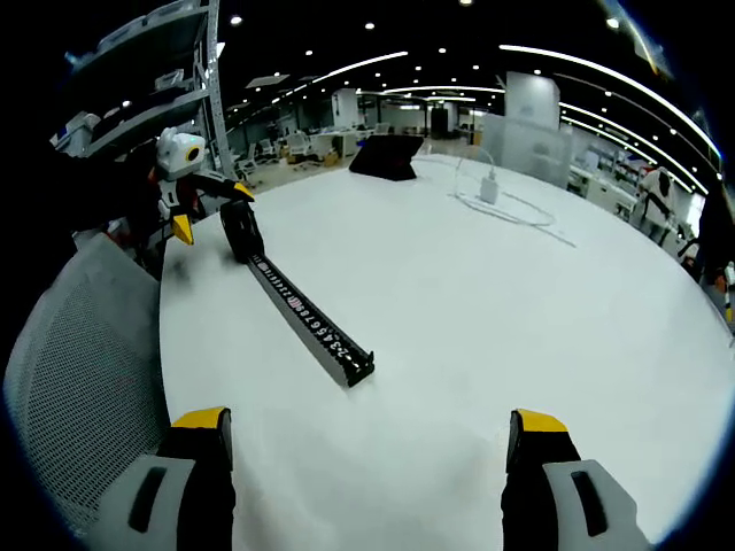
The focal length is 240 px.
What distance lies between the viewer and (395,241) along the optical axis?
1.078 feet

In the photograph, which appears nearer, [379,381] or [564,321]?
[379,381]

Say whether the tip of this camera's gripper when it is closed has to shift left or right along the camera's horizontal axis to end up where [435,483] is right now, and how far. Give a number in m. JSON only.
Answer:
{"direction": "right", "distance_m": 0.037}

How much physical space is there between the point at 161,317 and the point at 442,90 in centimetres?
667.2

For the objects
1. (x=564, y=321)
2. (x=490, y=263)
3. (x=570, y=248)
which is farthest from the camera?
(x=570, y=248)

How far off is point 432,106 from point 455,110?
0.572 meters

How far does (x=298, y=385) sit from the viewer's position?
0.565 ft

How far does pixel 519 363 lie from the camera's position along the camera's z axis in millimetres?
172

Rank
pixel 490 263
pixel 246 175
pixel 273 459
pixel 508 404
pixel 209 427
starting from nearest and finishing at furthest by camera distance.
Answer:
pixel 209 427
pixel 273 459
pixel 508 404
pixel 490 263
pixel 246 175

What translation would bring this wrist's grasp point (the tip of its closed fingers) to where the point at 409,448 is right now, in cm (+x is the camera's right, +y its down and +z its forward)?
(2.1, 3.9, 0.7)

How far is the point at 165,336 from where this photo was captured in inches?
8.37

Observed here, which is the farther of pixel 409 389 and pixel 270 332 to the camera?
pixel 270 332

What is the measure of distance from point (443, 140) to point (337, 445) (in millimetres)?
5848

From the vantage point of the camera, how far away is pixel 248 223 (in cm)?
29.5

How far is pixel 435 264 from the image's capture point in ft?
0.925

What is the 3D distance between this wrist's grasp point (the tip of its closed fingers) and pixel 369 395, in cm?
4.2

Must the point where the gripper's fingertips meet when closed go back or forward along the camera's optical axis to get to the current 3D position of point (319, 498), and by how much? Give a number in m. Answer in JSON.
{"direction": "back", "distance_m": 0.019}

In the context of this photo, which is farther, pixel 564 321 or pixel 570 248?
pixel 570 248

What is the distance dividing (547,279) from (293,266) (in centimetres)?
32.7

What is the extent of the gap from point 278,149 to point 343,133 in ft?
5.436

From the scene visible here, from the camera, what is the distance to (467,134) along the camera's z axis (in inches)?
173.11

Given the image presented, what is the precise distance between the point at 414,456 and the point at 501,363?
10.4cm

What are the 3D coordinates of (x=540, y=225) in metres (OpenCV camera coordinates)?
(0.329, -0.130, 0.373)

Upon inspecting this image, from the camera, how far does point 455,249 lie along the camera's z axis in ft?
1.006

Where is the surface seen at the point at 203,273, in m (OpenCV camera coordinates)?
(-0.253, -0.029, 0.308)

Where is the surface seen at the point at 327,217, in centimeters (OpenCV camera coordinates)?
(-7.3, -13.1, 40.6)

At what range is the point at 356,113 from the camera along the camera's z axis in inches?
183.39
